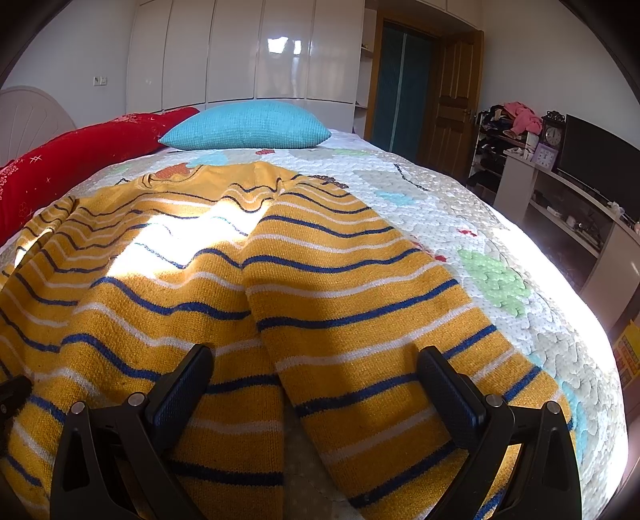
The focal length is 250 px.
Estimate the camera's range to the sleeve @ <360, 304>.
5.3 inches
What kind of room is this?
Bedroom
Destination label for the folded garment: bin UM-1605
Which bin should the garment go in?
Bin UM-1605
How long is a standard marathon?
About 42.2 kilometres
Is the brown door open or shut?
Open
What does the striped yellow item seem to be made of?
Knitted fabric
